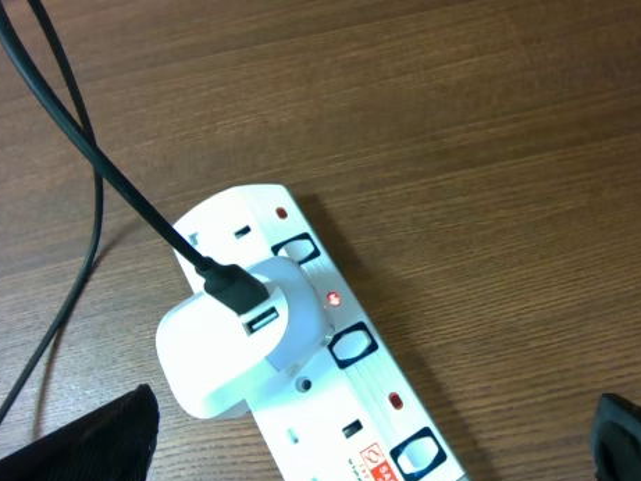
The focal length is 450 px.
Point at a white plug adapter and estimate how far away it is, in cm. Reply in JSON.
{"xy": [230, 355], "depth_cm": 17.4}
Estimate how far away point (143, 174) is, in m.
0.277
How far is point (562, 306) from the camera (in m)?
0.220
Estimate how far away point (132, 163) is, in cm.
28.1
